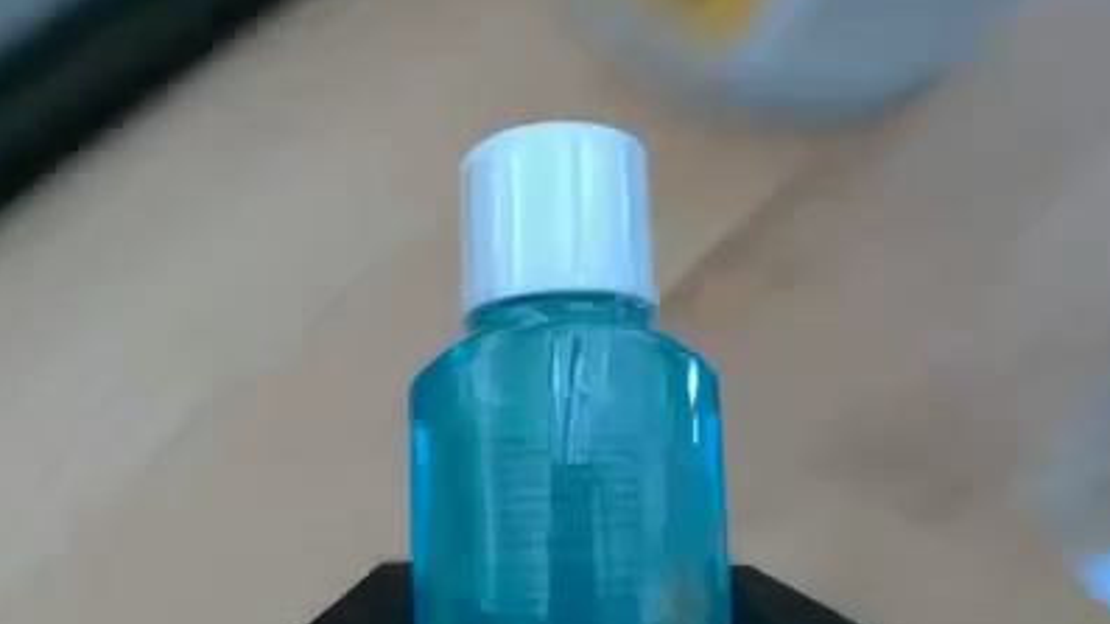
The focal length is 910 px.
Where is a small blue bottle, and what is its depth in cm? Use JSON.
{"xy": [563, 527], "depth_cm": 8.7}
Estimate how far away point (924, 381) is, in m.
0.199
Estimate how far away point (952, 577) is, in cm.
18.9
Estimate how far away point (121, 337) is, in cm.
19.1
